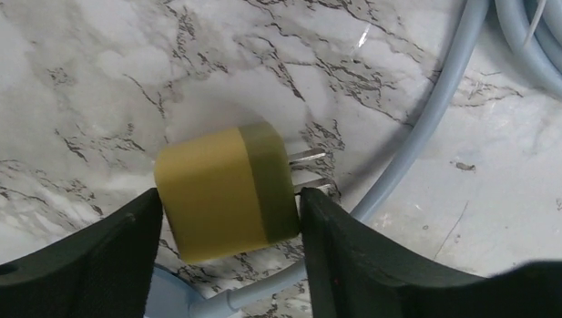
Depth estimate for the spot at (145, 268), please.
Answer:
0.119 m.
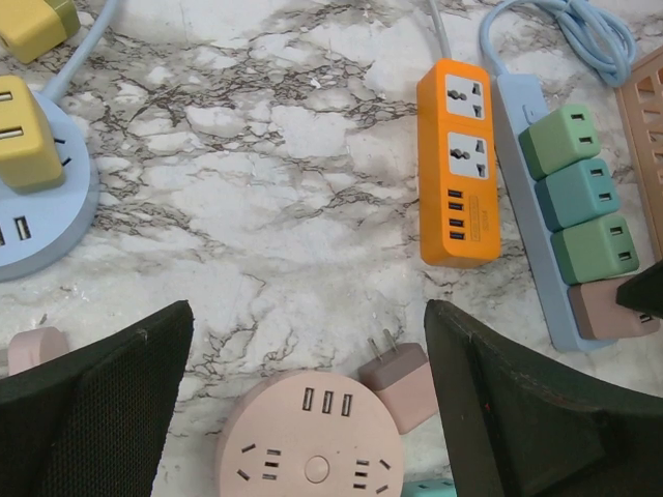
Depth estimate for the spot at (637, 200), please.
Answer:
0.425 m.
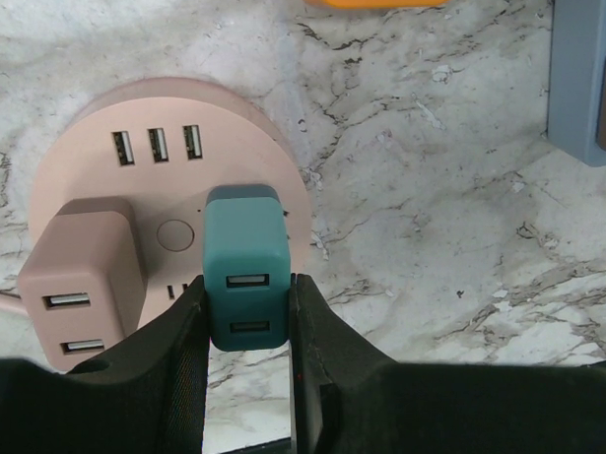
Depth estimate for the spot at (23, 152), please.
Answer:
0.165 m.
